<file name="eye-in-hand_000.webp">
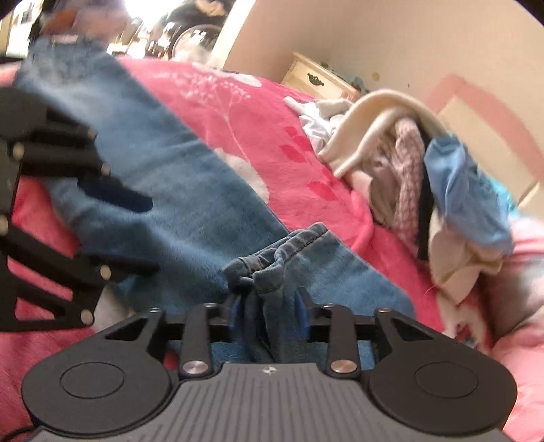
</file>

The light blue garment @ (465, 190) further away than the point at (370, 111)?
nope
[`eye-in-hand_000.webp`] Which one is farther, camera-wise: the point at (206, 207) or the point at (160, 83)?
the point at (160, 83)
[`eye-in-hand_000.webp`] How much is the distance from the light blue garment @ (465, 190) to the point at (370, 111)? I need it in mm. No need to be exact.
approximately 202 millimeters
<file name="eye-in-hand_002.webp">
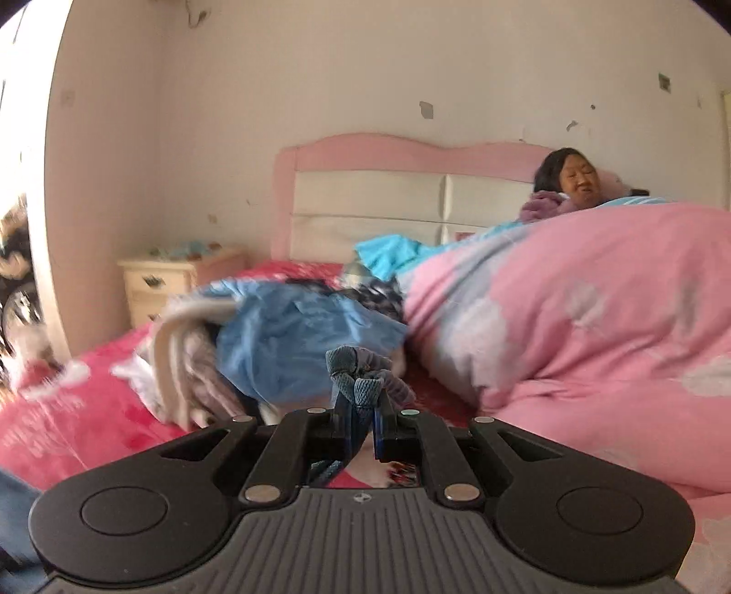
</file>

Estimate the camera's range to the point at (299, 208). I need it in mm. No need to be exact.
approximately 1366 millimeters
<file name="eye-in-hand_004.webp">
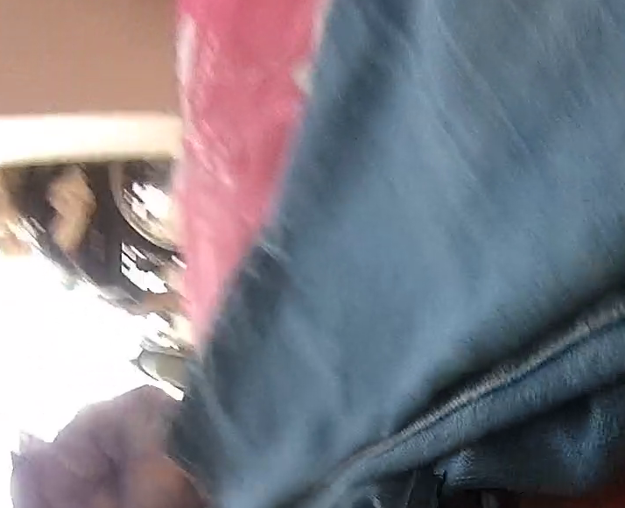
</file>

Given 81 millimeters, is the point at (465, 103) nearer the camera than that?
nope
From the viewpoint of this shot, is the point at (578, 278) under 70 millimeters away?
nope
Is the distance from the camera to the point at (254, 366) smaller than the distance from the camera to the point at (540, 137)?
nope
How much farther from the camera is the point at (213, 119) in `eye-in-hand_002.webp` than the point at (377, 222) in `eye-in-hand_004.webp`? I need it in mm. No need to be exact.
1196 millimeters
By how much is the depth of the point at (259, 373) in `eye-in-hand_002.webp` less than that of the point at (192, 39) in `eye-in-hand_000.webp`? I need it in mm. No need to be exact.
937 millimeters
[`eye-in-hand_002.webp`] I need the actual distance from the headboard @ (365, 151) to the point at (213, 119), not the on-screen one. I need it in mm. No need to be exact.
approximately 851 millimeters
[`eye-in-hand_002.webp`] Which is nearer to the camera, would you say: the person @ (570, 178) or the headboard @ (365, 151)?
the person
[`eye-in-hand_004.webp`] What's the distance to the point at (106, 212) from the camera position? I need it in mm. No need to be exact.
approximately 1934 millimeters
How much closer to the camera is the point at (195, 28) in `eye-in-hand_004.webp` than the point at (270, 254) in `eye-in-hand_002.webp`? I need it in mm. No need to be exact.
935 millimeters
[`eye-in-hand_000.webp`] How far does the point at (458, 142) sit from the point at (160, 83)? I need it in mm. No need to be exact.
approximately 515 millimeters
